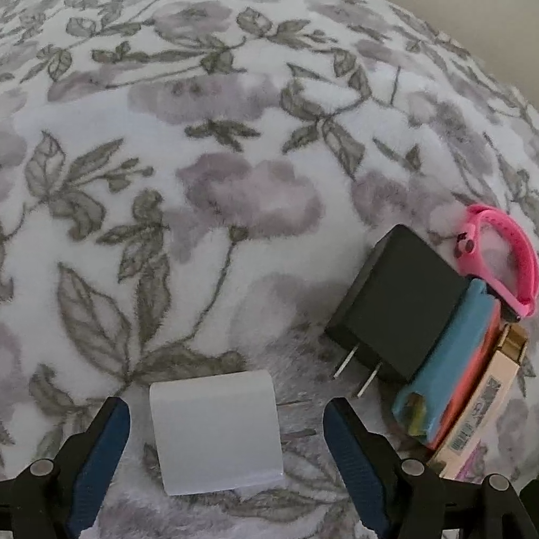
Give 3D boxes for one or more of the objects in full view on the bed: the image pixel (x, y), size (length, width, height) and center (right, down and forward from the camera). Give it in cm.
black power adapter: [404, 295]; [6.0, 4.2, 3.0]; [4.9, 1.7, 12.9] cm

